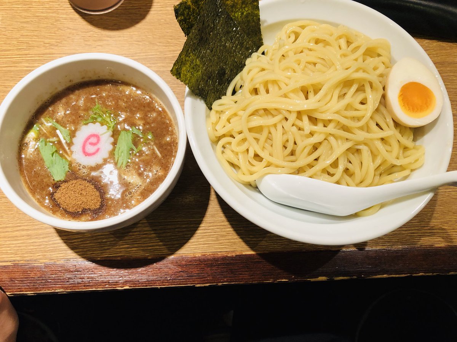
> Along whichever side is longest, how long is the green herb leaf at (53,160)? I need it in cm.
About 3.7 cm
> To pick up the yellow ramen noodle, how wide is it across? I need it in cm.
About 16.6 cm
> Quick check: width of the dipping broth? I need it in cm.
About 12.9 cm
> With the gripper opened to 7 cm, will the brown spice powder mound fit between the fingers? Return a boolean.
True
